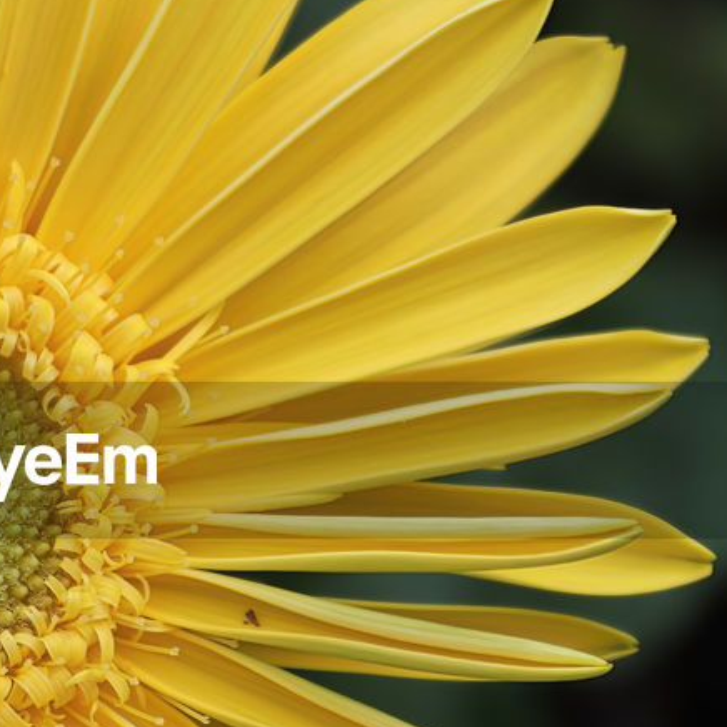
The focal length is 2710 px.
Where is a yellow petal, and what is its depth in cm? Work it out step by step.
Pixel: (401, 446)
Endpoints: (165, 487), (666, 397)
Apparent span = √((666 − 165)² + (487 − 397)²) = 509 px
True span ≈ 2.9 cm
Distance from the camera = focal length × true span / apparent span = 2710 × 2.9 / 509 = 15.4 cm
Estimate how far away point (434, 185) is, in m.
0.164
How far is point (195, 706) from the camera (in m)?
0.164
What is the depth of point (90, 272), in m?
0.167
